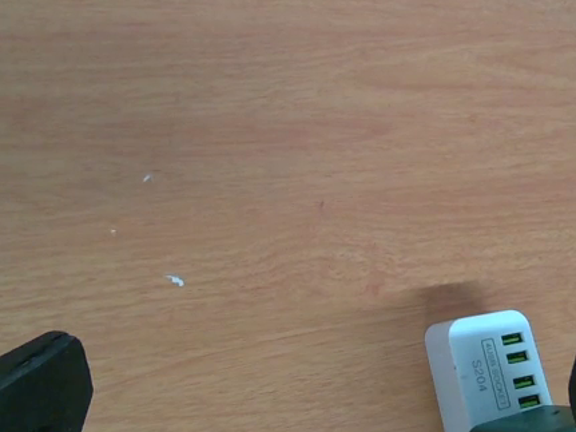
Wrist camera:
**Question:** I want to know how far the spot at pixel (329, 100) is from the spot at pixel (107, 8). Measure in m.
**Answer:** 0.151 m

**Question:** I want to know how far the spot at pixel (230, 428) is from the spot at pixel (166, 393). Measure in m.
**Answer:** 0.036 m

**Question:** I want to know how far the spot at pixel (275, 268) is from the spot at pixel (70, 429). Measure in m.
**Answer:** 0.202 m

**Question:** which of the spot at pixel (70, 429) and the spot at pixel (104, 142) does the camera see from farther away
**Answer:** the spot at pixel (104, 142)

**Question:** How far does the spot at pixel (166, 393) lie from the point of view of this shot, in m?
**Answer:** 0.268 m

**Question:** Estimate depth: the spot at pixel (230, 428). Measure in m.
**Answer:** 0.268 m

